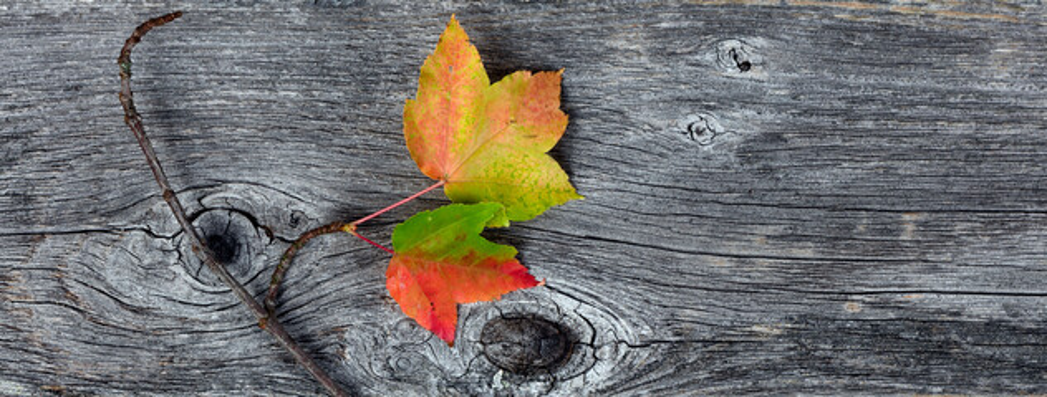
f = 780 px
Prompt: Estimate depth: the autumn leaf at x=487, y=131.
(A) 25.6 cm
(B) 68.1 cm
(C) 41.8 cm
(D) 110.9 cm
Response: (A)

Prompt: Measure how far the red leaf at x=451, y=265 and the autumn leaf at x=487, y=131 are from each other.
(A) 2.2 cm
(B) 4.5 cm
Response: (B)

Prompt: The red leaf at x=451, y=265 — depth?
(A) 49.1 cm
(B) 94.3 cm
(C) 25.6 cm
Response: (C)

Prompt: Depth reading at the surface at x=212, y=171?
(A) 8.4 cm
(B) 28.1 cm
(C) 15.3 cm
(D) 51.5 cm
Response: (B)

